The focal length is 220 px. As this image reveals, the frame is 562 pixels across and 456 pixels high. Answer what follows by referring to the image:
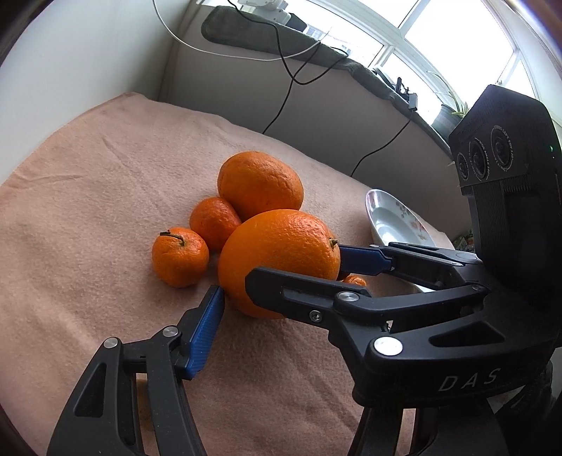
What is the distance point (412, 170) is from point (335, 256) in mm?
550

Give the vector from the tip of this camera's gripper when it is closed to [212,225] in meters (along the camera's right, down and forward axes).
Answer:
(-0.042, -0.040, 0.007)

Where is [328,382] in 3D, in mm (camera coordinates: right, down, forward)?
(36, 106, 123)

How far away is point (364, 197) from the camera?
0.34 m

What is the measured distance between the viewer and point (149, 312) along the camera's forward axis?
0.11 metres

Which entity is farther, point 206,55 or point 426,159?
point 426,159

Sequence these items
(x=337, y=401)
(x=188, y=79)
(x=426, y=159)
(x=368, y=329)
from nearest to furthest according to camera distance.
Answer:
1. (x=368, y=329)
2. (x=337, y=401)
3. (x=188, y=79)
4. (x=426, y=159)

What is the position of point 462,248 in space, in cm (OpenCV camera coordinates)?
(81.8, 6.5, 69.3)

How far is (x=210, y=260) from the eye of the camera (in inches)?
5.85

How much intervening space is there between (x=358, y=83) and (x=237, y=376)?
0.50 m

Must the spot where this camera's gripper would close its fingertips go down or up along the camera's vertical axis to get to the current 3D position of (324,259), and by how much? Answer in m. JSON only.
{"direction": "up", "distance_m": 0.022}

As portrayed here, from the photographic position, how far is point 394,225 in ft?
1.00

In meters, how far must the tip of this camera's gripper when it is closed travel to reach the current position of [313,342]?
0.05

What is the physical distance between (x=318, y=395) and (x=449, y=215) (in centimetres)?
83.7

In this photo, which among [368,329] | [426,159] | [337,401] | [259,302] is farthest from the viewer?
[426,159]

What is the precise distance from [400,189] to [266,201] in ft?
1.81

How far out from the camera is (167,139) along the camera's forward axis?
0.21 metres

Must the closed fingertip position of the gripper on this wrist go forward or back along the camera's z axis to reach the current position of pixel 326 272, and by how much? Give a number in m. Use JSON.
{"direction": "back", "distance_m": 0.024}

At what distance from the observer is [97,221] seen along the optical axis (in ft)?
0.39

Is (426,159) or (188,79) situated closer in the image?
(188,79)

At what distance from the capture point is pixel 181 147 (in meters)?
0.21

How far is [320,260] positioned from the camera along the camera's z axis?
0.11m

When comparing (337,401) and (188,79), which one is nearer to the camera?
(337,401)

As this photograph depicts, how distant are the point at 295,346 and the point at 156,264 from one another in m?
0.10

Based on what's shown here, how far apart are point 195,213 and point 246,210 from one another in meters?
0.04

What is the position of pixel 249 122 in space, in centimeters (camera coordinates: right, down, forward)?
(-5.9, -23.8, 41.6)

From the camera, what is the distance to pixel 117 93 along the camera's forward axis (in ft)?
0.69
